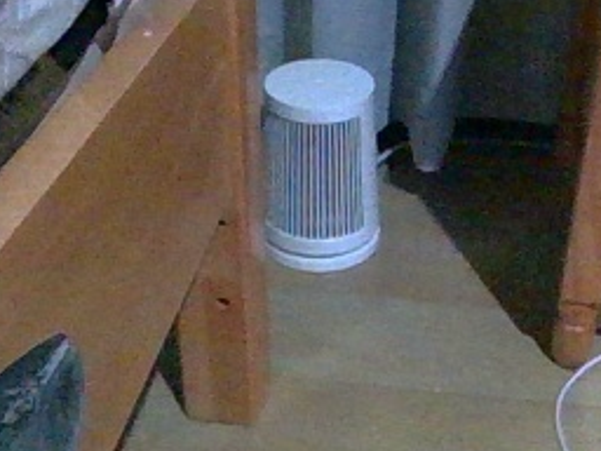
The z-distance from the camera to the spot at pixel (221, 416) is 32 inches.
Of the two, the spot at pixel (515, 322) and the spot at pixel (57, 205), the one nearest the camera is the spot at pixel (57, 205).
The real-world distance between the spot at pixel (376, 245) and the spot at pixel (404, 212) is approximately 3 inches.
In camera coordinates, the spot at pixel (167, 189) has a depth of 20 inches.
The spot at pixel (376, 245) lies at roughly 41 inches from the camera.
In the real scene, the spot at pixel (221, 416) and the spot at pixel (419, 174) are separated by 17 inches, point to point.
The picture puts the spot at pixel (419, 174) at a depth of 45 inches.
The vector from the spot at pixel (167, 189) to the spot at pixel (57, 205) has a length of 5 inches.
